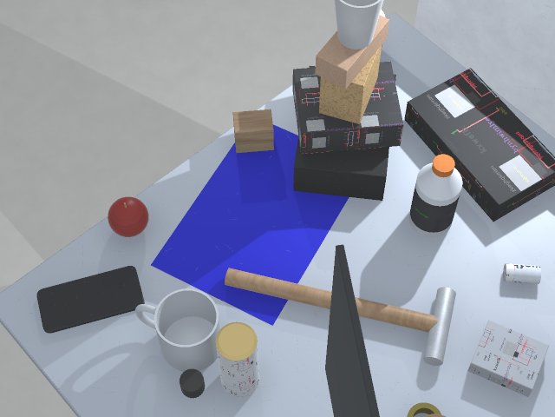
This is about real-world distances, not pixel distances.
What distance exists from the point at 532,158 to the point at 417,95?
0.741 feet

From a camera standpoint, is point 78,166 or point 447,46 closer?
point 447,46

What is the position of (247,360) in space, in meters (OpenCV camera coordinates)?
(-0.038, 0.192, 1.271)

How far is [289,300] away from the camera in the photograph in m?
1.448

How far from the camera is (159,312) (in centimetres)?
135.8

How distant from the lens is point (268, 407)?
1364mm

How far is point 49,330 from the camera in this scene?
1417mm

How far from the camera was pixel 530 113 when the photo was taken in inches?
68.37

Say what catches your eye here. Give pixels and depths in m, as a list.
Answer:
- mug (185,327): 1.422 m
- box (342,132): 1.460 m

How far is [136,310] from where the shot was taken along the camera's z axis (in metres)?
1.375

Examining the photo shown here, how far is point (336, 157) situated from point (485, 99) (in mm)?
266

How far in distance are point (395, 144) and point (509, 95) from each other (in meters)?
0.355

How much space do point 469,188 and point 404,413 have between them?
37.1 cm

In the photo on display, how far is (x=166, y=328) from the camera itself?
1.414 meters

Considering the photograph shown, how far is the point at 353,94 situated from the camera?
1.406 metres

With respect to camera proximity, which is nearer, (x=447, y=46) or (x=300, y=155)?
(x=300, y=155)

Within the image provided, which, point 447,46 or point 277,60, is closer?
point 447,46

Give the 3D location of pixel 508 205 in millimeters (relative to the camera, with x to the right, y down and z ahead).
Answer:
(343, -5, 1495)
